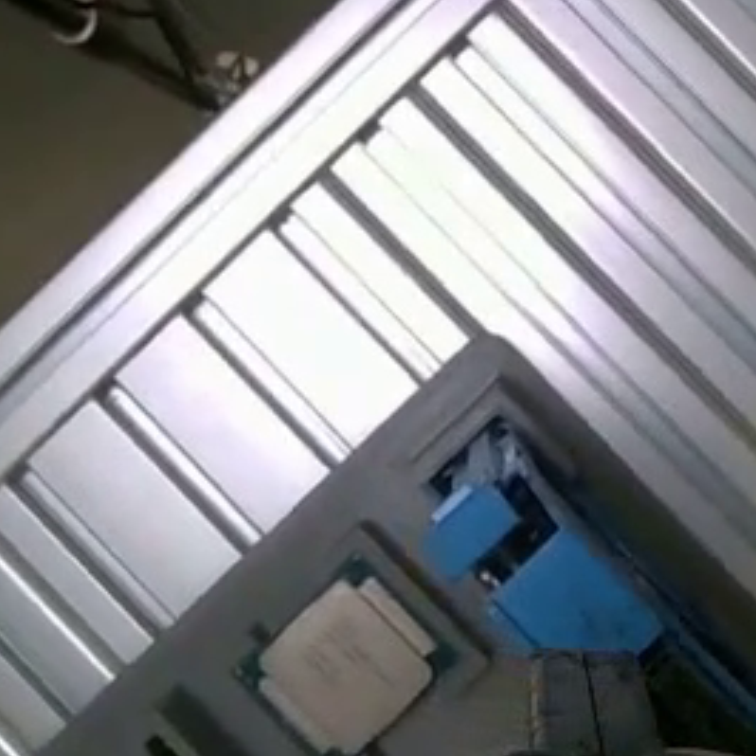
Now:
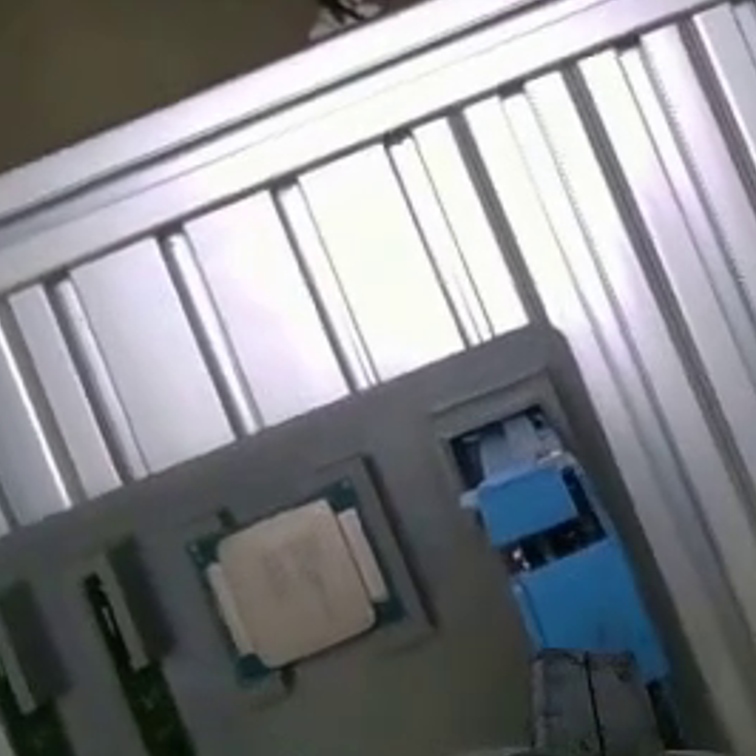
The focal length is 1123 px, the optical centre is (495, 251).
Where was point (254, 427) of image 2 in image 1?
[255, 538]
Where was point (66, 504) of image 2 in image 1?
[109, 678]
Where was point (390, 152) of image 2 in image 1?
[280, 233]
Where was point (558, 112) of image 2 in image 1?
[419, 134]
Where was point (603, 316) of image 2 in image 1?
[536, 306]
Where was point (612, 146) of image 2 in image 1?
[481, 145]
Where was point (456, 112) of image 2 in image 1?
[325, 172]
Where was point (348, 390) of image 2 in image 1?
[327, 469]
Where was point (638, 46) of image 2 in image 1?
[468, 45]
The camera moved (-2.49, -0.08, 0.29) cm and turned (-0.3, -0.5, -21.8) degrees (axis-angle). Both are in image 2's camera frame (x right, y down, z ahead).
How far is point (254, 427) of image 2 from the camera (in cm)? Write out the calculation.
Match in image 1: (255, 538)
Lens distortion: small
With the camera's turn undone = (255, 538) rotated by (0.3, 0.5, 21.8) degrees = (177, 424)
Shift in x = 177 − 254 = -77 px
Pixels from centre = 177 − 495 = -318 px
Depth = (focal length × move right − pixels from centre × move ahead) ÷ shift = (1123 × (-2.49) − (-318) × 0.29) ÷ (-77) = (-2796.27 − (-92.22)) ÷ (-77) = -2704.05 ÷ (-77) = 35.1 cm
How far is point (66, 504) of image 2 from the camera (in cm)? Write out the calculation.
Match in image 1: (109, 678)
Lens distortion: small
With the camera's turn undone = (109, 678) rotated by (0.3, 0.5, 21.8) degrees = (-9, 499)
Shift in x = -9 − 66 = -75 px
Pixels from centre = -9 − 495 = -504 px
Depth = (focal length × move right − pixels from centre × move ahead) ÷ shift = (1123 × (-2.49) − (-504) × 0.29) ÷ (-75) = (-2796.27 − (-146.16)) ÷ (-75) = -2650.11 ÷ (-75) = 35.3 cm
